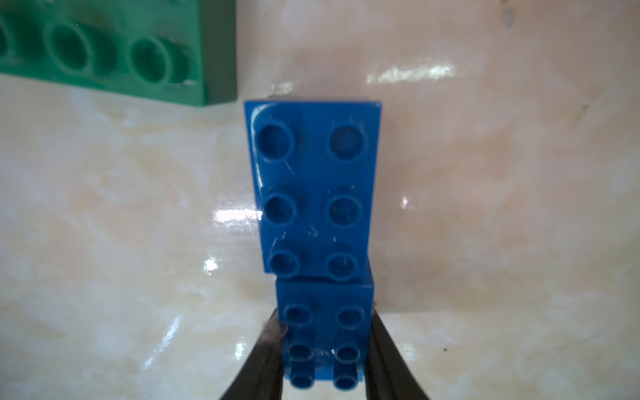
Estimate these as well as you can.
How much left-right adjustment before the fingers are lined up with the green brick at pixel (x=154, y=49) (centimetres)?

left 3.6 cm

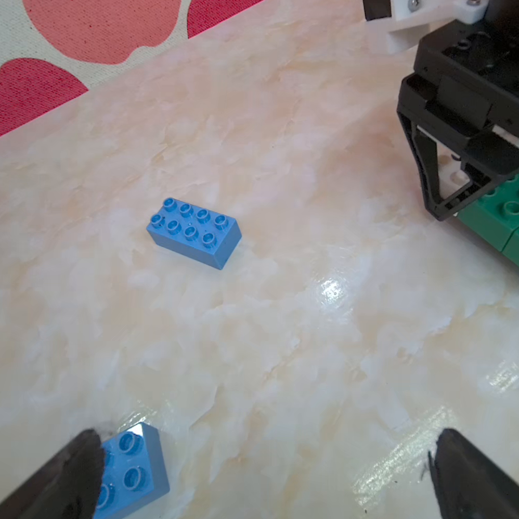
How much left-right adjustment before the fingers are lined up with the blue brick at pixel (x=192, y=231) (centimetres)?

left 5.7 cm

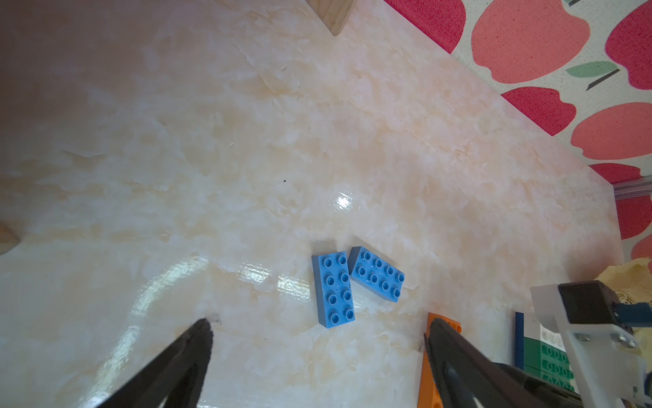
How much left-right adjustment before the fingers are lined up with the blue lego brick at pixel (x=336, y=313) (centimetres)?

right 1.3 cm

